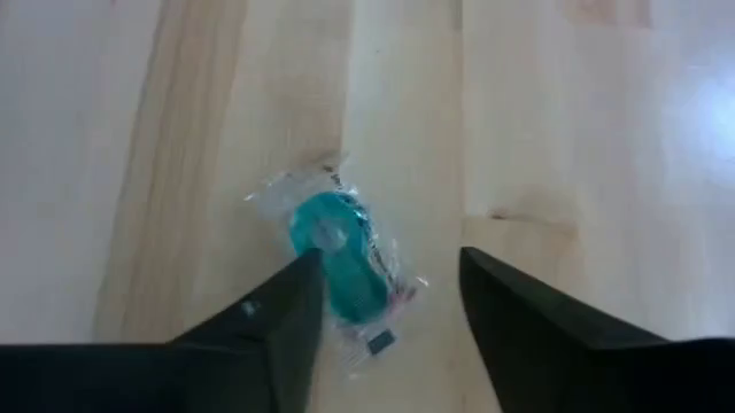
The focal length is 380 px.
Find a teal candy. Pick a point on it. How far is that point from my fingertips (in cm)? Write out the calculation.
Where the fingertips would meet: pixel (402, 268), depth: about 10.9 cm
Teal candy: pixel (330, 223), depth: about 11.7 cm
Ahead = object depth - fingertip depth = 11.7 - 10.9 = 0.8 cm
Right of the fingertips: about -2.2 cm
Down from the fingertips: about -1.3 cm
Total distance = sqrt(ahead^2 + right^2 + down^2) = sqrt(0.8^2 + (-2.2)^2 + (-1.3)^2) = 2.7 cm
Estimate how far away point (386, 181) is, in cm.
13.6
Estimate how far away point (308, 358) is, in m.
0.084
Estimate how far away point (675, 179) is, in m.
0.144
